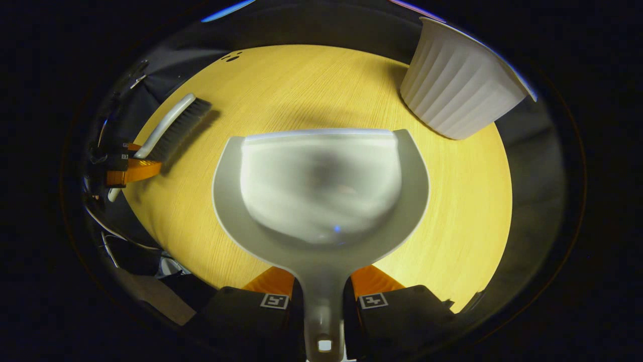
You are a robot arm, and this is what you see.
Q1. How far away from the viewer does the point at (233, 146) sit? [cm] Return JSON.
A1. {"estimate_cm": 16.7}

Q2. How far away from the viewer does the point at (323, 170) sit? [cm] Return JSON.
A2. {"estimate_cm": 17.4}

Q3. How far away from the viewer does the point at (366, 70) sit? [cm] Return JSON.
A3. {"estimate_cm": 28.6}

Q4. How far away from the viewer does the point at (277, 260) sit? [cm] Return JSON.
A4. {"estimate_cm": 11.7}

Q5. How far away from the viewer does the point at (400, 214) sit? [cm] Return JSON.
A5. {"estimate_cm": 14.6}

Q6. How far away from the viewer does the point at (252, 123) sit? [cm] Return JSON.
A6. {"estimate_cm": 22.5}

